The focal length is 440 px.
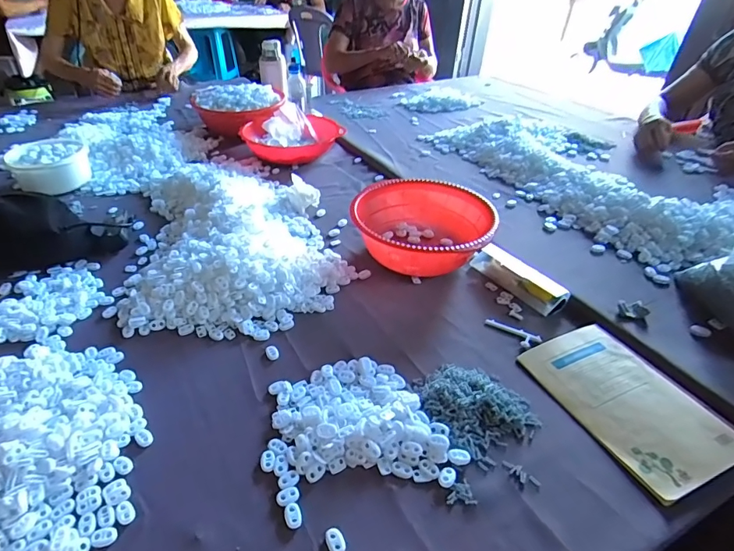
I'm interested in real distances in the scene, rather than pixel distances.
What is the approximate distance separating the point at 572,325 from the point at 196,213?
662 millimetres

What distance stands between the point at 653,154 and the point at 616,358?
85.0 centimetres

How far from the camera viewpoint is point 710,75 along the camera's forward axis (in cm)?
145.3

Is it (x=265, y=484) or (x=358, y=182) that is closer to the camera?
(x=265, y=484)

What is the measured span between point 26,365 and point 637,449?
0.735 meters

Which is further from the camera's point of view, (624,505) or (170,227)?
(170,227)

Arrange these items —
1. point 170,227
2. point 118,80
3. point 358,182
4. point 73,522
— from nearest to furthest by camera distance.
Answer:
point 73,522 < point 170,227 < point 358,182 < point 118,80

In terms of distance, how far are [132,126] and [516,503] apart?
1.397m

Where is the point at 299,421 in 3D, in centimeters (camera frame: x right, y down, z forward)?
(-7.8, 16.4, 48.7)

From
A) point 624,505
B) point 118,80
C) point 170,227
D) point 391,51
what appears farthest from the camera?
point 391,51

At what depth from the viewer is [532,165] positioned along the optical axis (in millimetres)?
1068

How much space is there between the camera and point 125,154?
3.426 feet

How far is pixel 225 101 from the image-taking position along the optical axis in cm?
118.8

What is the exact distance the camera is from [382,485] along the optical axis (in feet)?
1.473

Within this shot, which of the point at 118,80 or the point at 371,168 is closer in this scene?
the point at 371,168

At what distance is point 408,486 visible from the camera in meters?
0.450

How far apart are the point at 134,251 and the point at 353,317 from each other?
430 millimetres

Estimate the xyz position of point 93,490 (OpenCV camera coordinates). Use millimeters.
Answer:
(-275, 217, 415)

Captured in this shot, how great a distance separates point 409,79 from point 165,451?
6.243 feet

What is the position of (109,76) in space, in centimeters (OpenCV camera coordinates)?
(-89.3, -69.1, 143.2)

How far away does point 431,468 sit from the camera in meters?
0.462

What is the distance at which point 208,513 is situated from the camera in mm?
411

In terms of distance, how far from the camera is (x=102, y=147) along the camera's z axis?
1.083 m
